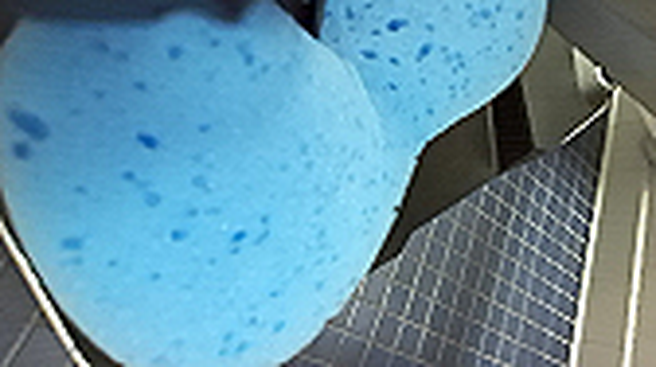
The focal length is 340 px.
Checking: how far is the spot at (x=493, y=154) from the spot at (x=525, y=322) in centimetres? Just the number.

53.4

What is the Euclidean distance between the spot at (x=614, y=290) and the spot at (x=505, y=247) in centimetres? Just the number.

34.7

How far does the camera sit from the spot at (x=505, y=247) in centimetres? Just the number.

73.8

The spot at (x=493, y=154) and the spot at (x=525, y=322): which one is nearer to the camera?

spot at (x=493, y=154)

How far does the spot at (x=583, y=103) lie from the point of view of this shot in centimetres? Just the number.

43.6

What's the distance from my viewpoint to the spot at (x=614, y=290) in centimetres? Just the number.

82.6

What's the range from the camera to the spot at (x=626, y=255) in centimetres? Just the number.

84.5

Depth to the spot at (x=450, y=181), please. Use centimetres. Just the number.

36.0

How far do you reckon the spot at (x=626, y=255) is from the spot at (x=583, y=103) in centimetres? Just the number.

64.5

